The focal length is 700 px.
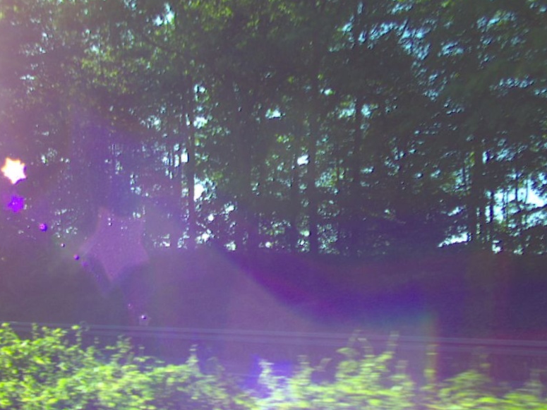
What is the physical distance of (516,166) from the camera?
1875 centimetres

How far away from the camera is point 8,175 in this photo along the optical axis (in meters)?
28.7

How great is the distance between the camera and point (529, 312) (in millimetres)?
19337

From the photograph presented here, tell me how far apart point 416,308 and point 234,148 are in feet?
27.3

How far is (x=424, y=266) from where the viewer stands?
75.0ft

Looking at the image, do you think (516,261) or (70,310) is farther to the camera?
(70,310)

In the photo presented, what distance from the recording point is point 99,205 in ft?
90.6

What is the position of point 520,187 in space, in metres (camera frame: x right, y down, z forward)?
(5.85, -0.34, 19.35)

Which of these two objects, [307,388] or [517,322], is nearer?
[307,388]

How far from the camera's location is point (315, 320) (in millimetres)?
21433

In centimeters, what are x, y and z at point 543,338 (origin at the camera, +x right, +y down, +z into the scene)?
(625, 316, 1855)

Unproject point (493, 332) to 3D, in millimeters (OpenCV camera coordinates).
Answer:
(5383, 3168, 19336)

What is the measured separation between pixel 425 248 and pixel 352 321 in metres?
2.78

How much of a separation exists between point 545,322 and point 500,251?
2.00 meters

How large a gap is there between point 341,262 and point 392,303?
197cm

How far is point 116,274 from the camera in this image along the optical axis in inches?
1147

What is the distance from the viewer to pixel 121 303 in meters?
25.6

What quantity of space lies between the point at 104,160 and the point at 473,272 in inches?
580

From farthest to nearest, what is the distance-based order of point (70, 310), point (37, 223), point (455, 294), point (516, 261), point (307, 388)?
point (37, 223) → point (70, 310) → point (455, 294) → point (516, 261) → point (307, 388)

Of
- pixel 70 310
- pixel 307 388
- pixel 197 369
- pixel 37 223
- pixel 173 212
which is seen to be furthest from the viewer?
pixel 37 223

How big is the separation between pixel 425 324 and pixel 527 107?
6.79 meters

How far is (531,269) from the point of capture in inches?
824

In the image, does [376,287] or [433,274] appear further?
[376,287]
